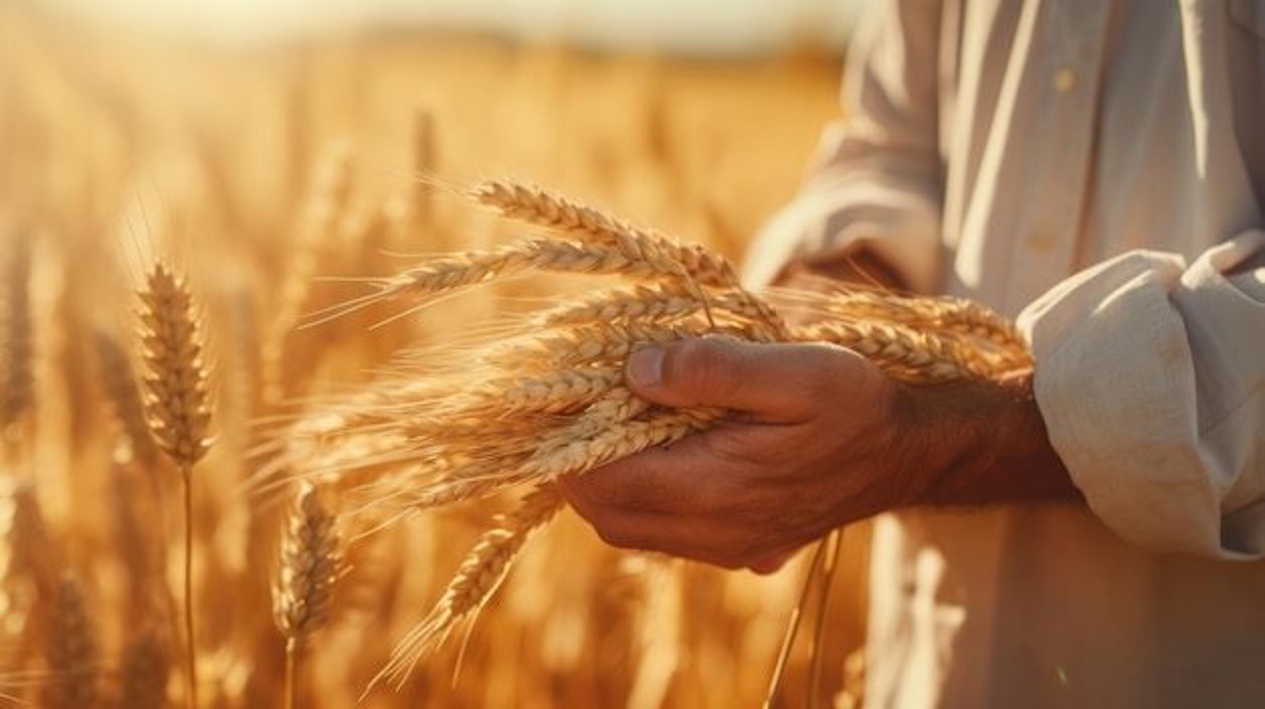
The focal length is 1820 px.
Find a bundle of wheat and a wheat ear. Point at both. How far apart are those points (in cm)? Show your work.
Bundle of wheat: at (576, 376), depth ≈ 83.7 cm
Wheat ear: at (473, 580), depth ≈ 87.2 cm
Difference in the image plane ≈ 11.0 cm
Depth difference = 87.2 − 83.7 = 3.5 cm
Straight-line distance = √(difference in the image plane² + depth difference²) = √(11.0² + 3.5²) = 11.5 cm
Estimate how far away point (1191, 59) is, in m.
1.02
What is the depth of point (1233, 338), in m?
0.93
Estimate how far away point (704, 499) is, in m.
0.88
